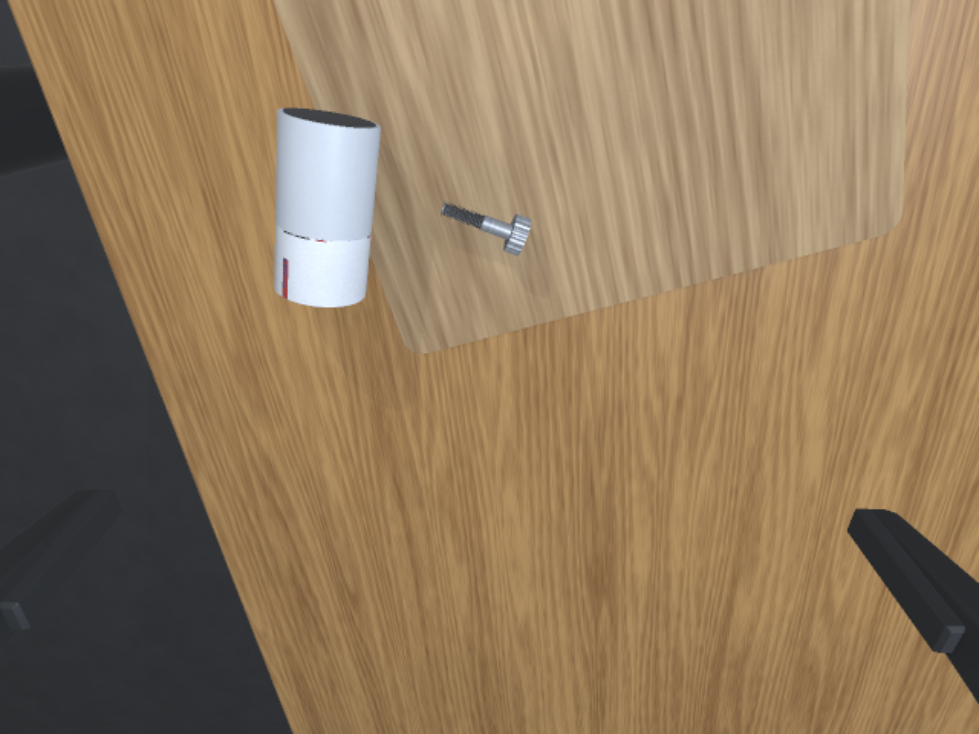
Prompt: Work out how far left or right the battery is from the claw. No need to be exact.
Response: Left 2 inches.

Prompt: Work out how far left or right point (690, 393) is from the claw. No need to be exact.
Response: Right 3 inches.

Prompt: Work out how far left or right point (611, 363) is from the claw. No need to be exact.
Response: Right 2 inches.

Prompt: Work out how far left or right point (338, 81) is from the claw. No need to be exact.
Response: Left 2 inches.

Prompt: Tell me the gap between the fingertips and the bolt. No need to be exact.
Response: ~6 inches.

Prompt: Up or down, and how much, to bring the fingers in line with point (338, 81) in the wrist camera picture? No need to be exact.
Response: Up 2 inches.

